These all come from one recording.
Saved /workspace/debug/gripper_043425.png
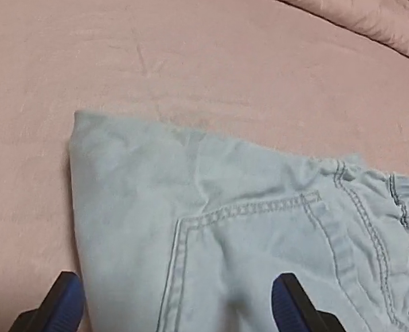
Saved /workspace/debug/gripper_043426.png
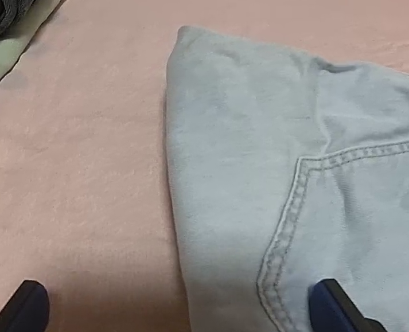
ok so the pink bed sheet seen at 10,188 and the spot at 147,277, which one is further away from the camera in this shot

the pink bed sheet seen at 10,188

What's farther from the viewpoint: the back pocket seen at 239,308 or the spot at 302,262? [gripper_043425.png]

the spot at 302,262

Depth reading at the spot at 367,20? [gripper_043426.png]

25.8cm

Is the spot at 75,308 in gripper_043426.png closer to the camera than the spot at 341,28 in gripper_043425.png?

yes

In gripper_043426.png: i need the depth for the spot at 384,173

12.8cm

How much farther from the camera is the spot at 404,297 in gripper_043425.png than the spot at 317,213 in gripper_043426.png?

6.7cm

